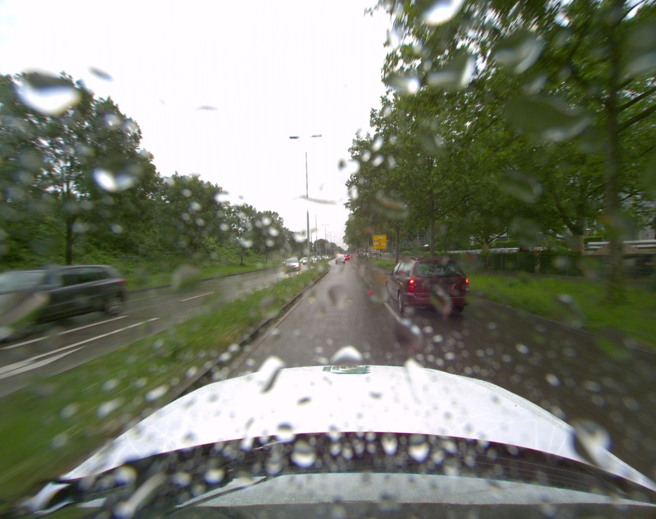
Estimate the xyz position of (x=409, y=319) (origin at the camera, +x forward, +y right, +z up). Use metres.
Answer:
(6.55, 1.89, -1.34)

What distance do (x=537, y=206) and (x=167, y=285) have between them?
26.6 meters

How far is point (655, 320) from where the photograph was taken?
4.97m

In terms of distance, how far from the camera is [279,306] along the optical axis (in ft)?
26.7

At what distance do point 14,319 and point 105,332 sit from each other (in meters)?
2.20

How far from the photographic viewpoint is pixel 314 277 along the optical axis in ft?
56.6

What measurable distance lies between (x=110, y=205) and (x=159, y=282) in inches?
251

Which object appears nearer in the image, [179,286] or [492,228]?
[179,286]

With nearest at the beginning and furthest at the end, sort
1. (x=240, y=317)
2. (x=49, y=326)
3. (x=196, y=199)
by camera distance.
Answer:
(x=240, y=317)
(x=49, y=326)
(x=196, y=199)

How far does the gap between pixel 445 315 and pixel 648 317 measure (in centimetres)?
364

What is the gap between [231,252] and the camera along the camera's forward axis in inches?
2392

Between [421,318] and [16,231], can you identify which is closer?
[421,318]

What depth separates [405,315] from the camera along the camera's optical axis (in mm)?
7207

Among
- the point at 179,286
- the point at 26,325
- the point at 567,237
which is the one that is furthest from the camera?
the point at 179,286

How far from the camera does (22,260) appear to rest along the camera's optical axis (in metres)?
21.2

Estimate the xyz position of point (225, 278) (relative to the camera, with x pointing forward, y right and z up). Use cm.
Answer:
(3155, -1080, -193)

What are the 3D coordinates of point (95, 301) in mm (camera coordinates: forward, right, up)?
(8570, -6529, -1154)

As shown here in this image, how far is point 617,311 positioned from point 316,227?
51050 millimetres

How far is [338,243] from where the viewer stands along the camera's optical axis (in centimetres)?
5547

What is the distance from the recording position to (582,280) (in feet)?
36.0

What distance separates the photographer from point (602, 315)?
542 cm

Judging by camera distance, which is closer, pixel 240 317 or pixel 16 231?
pixel 240 317

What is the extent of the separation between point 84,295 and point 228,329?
585 cm
